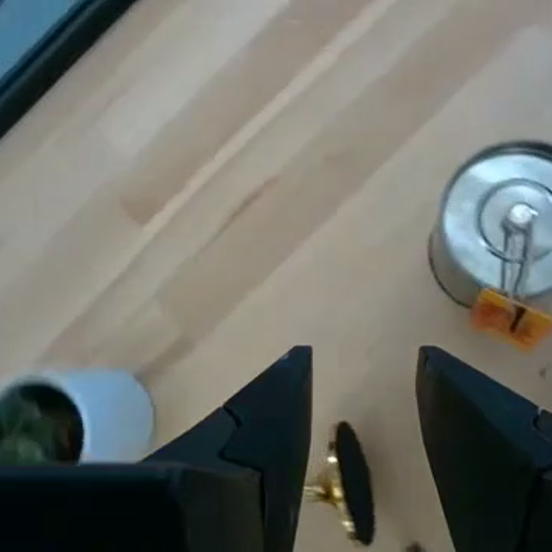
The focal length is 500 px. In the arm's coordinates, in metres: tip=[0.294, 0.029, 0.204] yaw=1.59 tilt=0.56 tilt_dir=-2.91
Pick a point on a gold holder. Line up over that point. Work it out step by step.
Gold holder: pixel (336, 486)
Spot straight below the gripper: (379, 376)
Error right in the picture ≈ -0.022 m
Error up in the picture ≈ -0.058 m
Picture right, in the arm's axes = (cos(yaw), sin(yaw)) = (cos(1.59), sin(1.59)) = (-0.019, 1.000)
Picture up, in the arm's axes = (-sin(yaw), cos(yaw)) = (-1.000, -0.019)
Move = error right × picture right + error up × picture up = -0.022 × (-0.019, 1.000) + (-0.058) × (-1.000, -0.019) = (0.058, -0.021) m
New position = tip + move = (0.294, 0.029) + (0.058, -0.021) = (0.352, 0.008) m
Length of the move = √(0.058² + (-0.021)²) = 0.062 m
Lined up before moving (within 0.02 m)? 0.062 ≥ 0.02, so no
